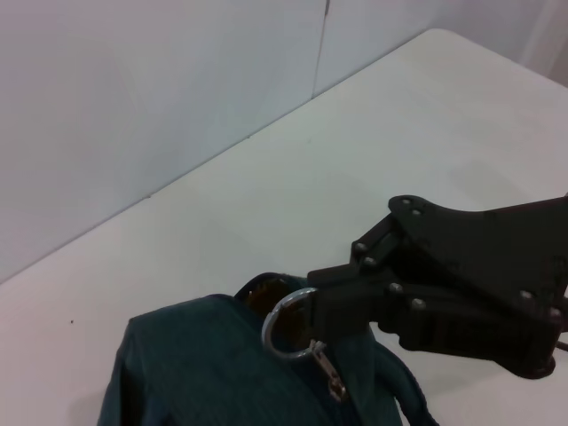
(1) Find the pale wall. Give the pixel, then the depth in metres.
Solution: 177,90, 0.448 m
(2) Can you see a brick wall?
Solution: nope
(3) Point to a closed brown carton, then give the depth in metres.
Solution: can't see any closed brown carton
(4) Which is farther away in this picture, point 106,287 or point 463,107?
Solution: point 463,107
